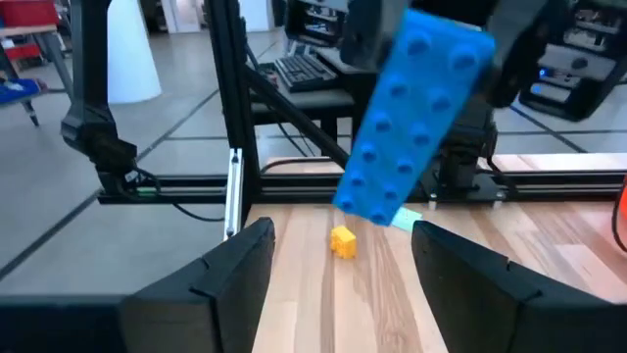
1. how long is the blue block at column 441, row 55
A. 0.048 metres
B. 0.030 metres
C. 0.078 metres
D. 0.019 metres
C
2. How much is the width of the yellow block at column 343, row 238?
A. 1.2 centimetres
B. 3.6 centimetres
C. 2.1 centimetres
B
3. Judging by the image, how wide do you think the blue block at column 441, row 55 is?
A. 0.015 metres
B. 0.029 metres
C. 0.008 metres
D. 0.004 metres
B
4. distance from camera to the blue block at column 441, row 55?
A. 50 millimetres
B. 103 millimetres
B
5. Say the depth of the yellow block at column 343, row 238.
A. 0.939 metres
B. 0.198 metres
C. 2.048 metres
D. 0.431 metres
D
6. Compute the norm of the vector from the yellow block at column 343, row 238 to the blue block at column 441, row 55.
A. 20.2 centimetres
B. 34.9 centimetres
B
